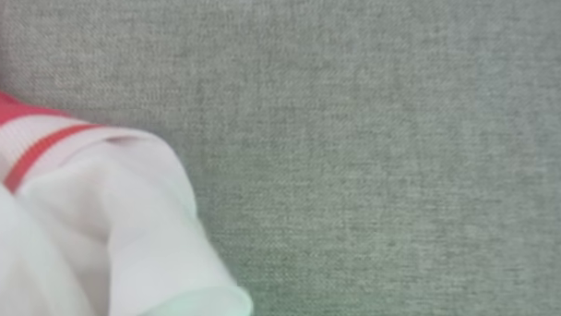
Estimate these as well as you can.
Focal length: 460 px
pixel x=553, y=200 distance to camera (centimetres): 13.8
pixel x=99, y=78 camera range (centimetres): 12.9
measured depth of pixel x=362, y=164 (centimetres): 13.2
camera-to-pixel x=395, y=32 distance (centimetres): 14.8
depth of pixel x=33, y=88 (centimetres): 12.5
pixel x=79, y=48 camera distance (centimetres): 13.1
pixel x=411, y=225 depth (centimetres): 12.9
